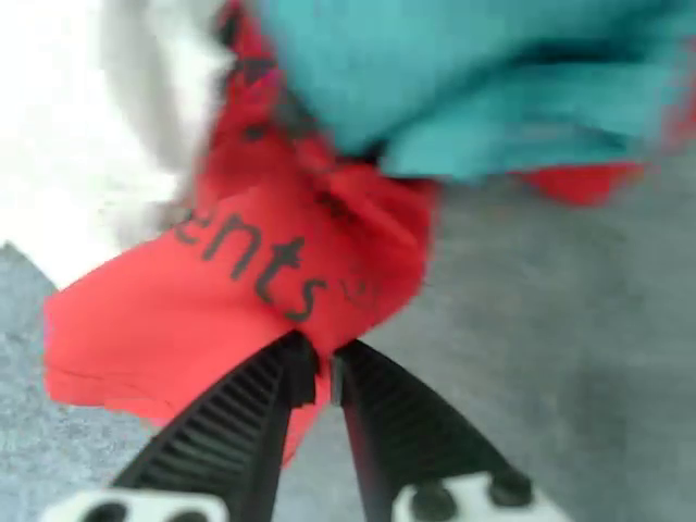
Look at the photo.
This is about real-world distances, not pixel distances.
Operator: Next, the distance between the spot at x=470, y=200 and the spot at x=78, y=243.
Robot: 14.7 cm
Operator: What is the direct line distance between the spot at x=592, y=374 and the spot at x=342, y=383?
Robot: 14.0 cm
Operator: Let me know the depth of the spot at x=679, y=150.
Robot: 18.4 cm
